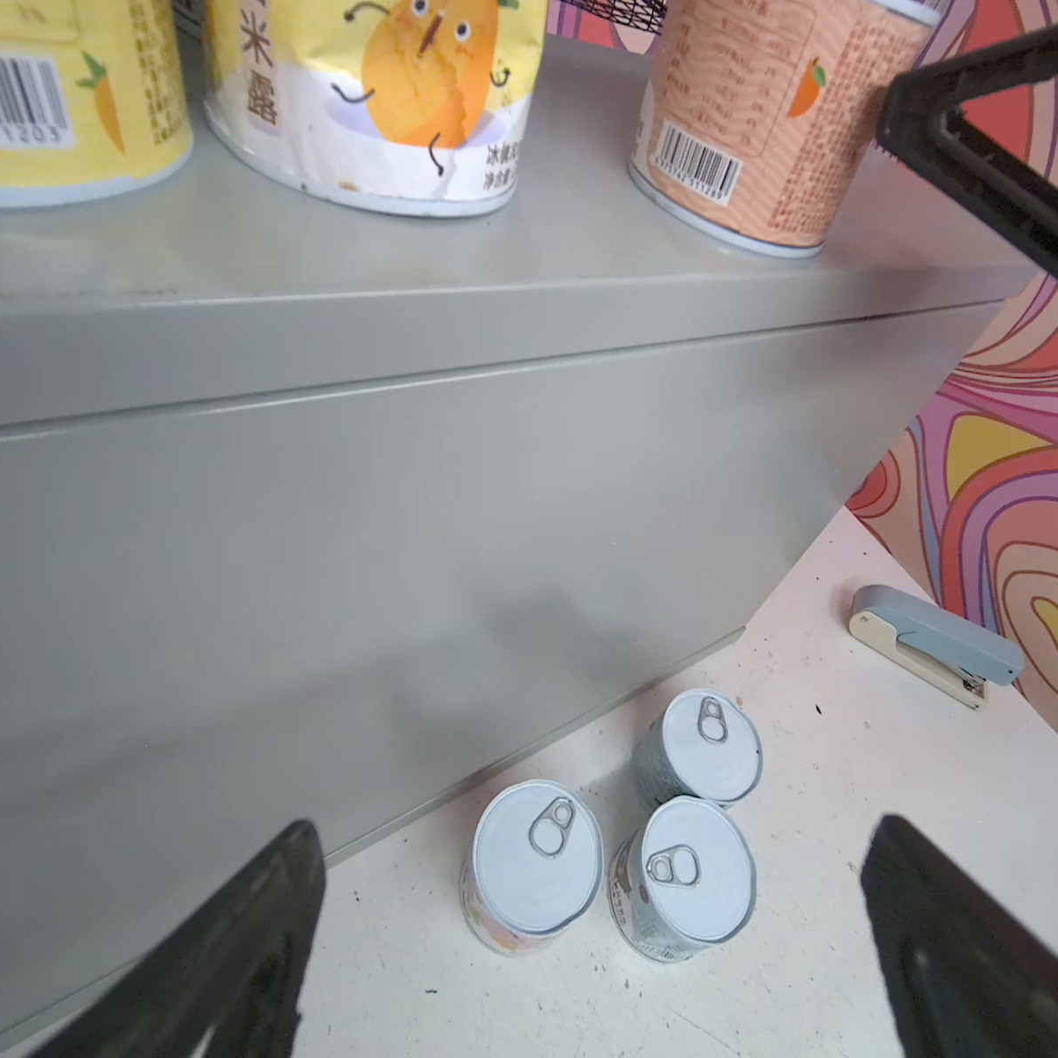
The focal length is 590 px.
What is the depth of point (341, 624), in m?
0.186
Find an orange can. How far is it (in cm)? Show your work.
Position in the image: (761, 104)
Endpoints: (661, 38), (867, 145)
Apparent span = √((867 - 661)² + (145 - 38)²) = 232 px
Physical span ≈ 6.8 cm
Distance = focal length × physical span / apparent span = 590 × 6.8 / 232 = 17.3 cm
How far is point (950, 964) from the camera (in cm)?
6.9
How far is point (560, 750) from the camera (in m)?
0.435
